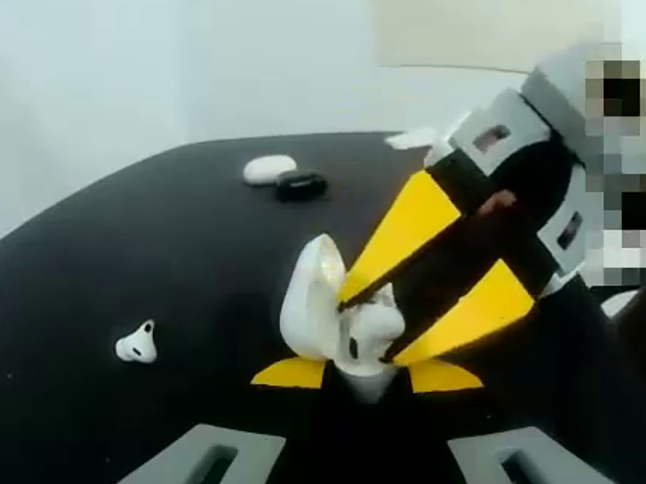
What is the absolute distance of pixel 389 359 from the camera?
0.281 feet

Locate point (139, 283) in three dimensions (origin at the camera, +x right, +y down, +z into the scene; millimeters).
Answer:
(-128, 31, 196)

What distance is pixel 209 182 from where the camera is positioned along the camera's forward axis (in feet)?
1.326

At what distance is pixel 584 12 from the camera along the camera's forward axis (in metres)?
0.416

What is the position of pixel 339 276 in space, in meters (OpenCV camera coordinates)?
(0.005, 0.011, 0.099)

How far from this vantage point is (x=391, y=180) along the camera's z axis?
0.344 metres

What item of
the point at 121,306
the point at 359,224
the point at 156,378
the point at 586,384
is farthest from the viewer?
the point at 359,224

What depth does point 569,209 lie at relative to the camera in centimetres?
10.0

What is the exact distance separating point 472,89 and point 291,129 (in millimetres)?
443

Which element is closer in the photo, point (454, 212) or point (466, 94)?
point (454, 212)

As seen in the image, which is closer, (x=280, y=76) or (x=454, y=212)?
(x=454, y=212)

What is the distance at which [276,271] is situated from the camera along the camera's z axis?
200 millimetres

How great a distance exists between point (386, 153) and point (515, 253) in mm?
398

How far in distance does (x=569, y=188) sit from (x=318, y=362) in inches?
4.72

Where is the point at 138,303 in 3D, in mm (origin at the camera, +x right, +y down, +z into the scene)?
(-117, 41, 176)

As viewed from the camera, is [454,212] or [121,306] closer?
[454,212]

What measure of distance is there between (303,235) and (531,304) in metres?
0.178

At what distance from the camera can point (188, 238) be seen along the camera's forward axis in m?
0.256

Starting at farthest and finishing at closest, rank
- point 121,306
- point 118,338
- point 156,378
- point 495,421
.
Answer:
point 121,306, point 118,338, point 156,378, point 495,421

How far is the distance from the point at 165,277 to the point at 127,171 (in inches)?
19.10

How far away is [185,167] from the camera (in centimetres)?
51.8

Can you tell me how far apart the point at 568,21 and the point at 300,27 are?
651 millimetres

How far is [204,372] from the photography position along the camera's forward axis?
0.129 metres
